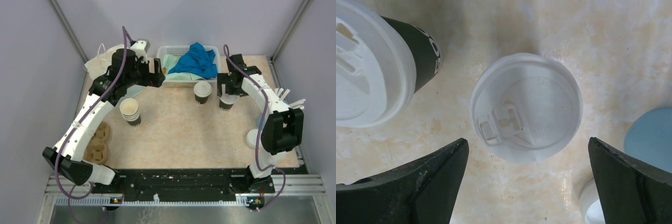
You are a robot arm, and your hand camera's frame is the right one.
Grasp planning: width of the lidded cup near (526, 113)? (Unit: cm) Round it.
I'd say 8 cm.

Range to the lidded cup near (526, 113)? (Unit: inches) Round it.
6 in.

